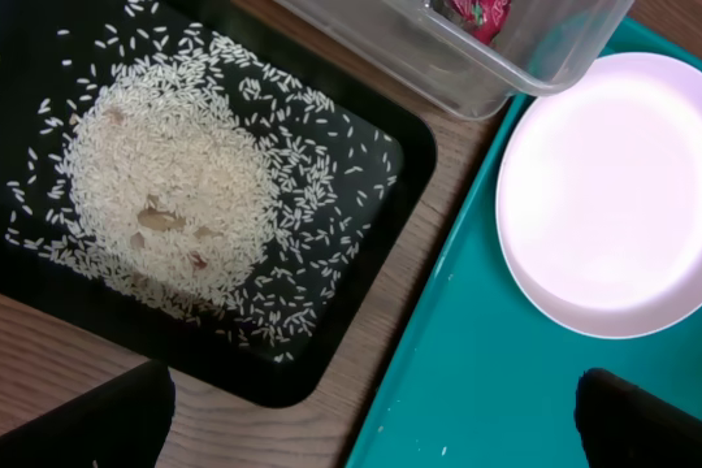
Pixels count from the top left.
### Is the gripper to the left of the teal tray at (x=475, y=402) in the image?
Yep.

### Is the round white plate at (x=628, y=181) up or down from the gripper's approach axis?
Shift down.

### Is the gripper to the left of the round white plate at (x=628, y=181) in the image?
Yep.

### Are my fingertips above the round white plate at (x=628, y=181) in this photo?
Nope.

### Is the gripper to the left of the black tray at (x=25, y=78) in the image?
Nope.

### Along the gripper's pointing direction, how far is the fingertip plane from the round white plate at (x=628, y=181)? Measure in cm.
20.8 cm along the approach axis.

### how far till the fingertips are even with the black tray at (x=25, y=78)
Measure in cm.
Looks like 18.1 cm.

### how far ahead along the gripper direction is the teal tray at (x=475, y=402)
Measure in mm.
147 mm forward.

